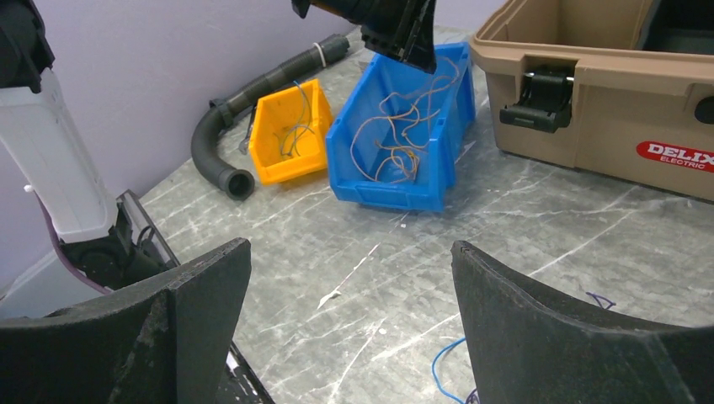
**Looking at this frame, how far are the fingertips from the blue bin seen at (407, 189), in centimetres? Reply in plain English.**
About 31.1 centimeters.

**What is the remaining forward travel for the fingers to reach the red oval label seen at (680, 156), in centimetres? Reply in plain English.**
18.0 centimeters more.

**Left/right offset of the red oval label seen at (680, 156) with respect to the end effector, in centimetres? Reply in plain English.**
31.5 centimeters to the right, approximately.

**In image terms, is the tan case seen at (636, 138) left of the end effector?**
No.

**Can you tell how far the tan case seen at (636, 138) is from the camera, in centimetres? Reply in plain English.**
Estimated at 36.8 centimeters.

